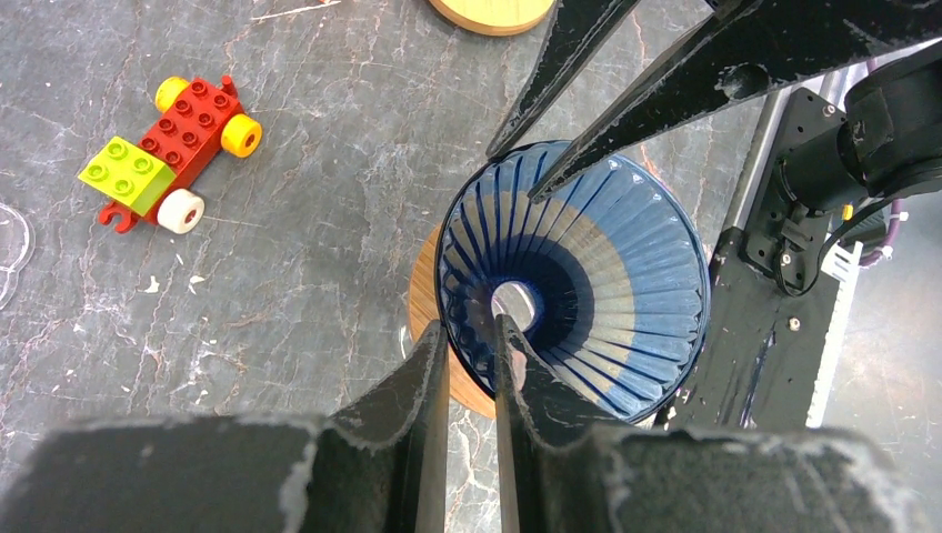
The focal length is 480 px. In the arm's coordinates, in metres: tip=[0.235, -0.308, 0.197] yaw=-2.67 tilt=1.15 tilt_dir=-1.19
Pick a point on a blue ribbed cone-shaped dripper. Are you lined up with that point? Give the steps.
Blue ribbed cone-shaped dripper: pixel (600, 249)
Where the gripper would land if lowered vertically: (470, 329)
Error right in the picture ~ 0.058 m
Error up in the picture ~ 0.037 m
Picture right, in the arm's axes = (cos(yaw), sin(yaw)) = (cos(-2.67), sin(-2.67)) = (-0.891, -0.454)
Picture up, in the arm's axes = (-sin(yaw), cos(yaw)) = (0.454, -0.891)
Move = error right * picture right + error up * picture up = 0.058 * (-0.891, -0.454) + 0.037 * (0.454, -0.891) = (-0.035, -0.059) m
New position = tip + move = (0.235, -0.308) + (-0.035, -0.059) = (0.200, -0.367) m
Length of the move = sqrt((-0.035)**2 + (-0.059)**2) = 0.069 m
Lined up (within 0.02 m)? 0.069 >= 0.02, so no
